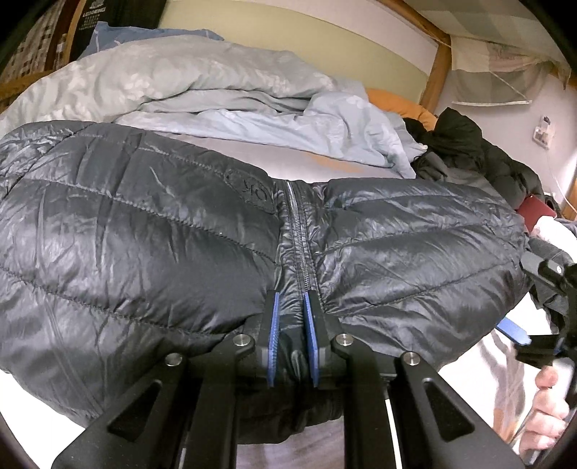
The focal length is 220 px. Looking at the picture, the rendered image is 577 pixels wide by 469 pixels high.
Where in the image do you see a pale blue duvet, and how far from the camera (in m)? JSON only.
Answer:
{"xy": [216, 94], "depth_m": 0.455}

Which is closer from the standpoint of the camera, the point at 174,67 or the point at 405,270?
the point at 405,270

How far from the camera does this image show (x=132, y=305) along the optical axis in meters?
0.073

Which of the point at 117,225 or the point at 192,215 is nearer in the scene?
the point at 117,225

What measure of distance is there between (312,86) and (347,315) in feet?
2.292

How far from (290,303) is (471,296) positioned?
5.02 inches

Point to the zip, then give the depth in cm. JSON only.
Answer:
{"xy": [301, 249], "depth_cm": 13.2}

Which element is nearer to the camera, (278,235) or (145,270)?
(145,270)

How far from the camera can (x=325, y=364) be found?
0.220 feet

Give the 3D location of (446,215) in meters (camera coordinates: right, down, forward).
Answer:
(0.130, -0.020, 0.146)

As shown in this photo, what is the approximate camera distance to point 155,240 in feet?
0.290

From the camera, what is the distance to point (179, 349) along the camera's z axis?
77 millimetres

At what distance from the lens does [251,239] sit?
123 millimetres

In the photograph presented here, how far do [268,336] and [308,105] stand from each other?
25.71 inches

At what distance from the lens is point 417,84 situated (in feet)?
2.831

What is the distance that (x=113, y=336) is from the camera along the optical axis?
2.47 inches

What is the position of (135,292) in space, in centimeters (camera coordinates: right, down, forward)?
(-6.3, 2.1, 7.5)

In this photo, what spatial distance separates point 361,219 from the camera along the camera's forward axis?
138 millimetres

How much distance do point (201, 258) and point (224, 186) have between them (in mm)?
53

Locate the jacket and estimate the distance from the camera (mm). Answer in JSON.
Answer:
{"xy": [144, 253], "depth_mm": 82}

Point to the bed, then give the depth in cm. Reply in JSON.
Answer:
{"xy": [325, 170], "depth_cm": 39.0}
